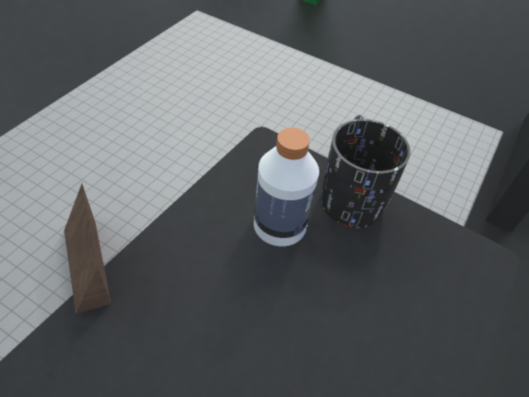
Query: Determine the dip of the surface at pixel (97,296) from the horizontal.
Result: 90 degrees
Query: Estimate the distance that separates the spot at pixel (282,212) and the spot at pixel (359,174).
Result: 86 mm
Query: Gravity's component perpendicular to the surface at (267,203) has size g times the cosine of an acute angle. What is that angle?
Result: 90 degrees
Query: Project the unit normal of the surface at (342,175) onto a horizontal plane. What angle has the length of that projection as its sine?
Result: 90 degrees
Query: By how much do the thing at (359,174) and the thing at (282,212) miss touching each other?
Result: 24 mm
